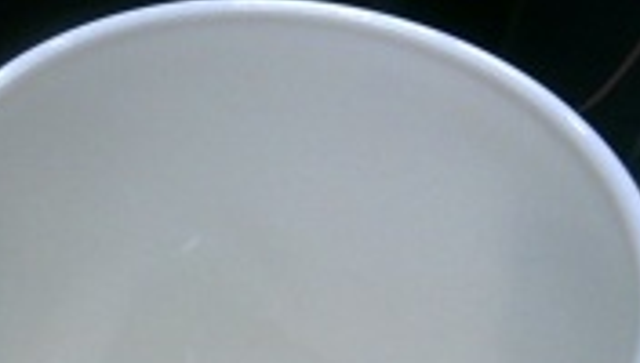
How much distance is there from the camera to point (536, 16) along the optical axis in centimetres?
147.5

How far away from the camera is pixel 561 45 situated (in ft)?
4.894

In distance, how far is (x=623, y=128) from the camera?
1.575 m

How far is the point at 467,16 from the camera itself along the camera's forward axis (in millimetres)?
1553

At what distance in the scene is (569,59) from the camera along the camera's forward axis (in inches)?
59.06

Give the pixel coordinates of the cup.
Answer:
(270, 310)

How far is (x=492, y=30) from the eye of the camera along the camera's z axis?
152.5cm
